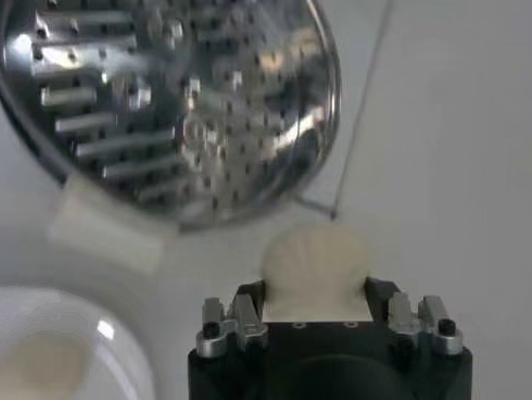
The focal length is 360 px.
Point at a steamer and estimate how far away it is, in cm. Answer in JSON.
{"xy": [168, 94], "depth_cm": 34.9}
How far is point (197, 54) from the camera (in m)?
0.37
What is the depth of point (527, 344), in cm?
33.1
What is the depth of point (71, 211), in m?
0.25
